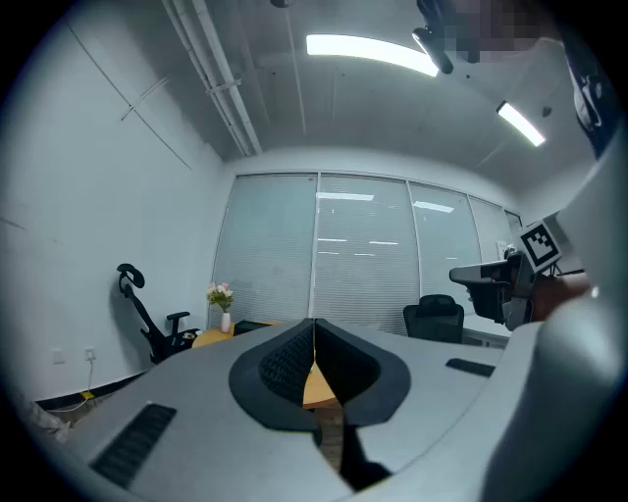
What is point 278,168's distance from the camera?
5.716 feet

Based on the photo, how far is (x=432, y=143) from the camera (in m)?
1.780

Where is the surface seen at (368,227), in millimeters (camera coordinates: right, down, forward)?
(582, -226, 1506)

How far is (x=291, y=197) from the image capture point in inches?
64.59

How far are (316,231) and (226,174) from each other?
1.556m

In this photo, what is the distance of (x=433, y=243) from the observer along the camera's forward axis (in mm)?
1418

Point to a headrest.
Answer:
[133,276]

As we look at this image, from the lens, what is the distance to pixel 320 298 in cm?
136.0

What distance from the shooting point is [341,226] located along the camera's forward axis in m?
1.522

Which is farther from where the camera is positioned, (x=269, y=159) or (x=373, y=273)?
(x=269, y=159)

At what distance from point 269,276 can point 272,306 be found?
0.302 m

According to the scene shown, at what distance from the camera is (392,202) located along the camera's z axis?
5.136 feet

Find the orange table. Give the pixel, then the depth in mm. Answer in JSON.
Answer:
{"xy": [316, 386], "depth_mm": 448}

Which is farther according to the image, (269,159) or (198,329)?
(269,159)

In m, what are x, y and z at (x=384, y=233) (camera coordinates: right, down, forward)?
(0.750, -0.163, 1.480)

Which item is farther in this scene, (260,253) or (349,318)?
(260,253)

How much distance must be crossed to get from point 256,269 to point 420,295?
5.623 feet

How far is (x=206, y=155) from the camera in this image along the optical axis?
1.444 meters

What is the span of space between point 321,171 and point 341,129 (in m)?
0.936
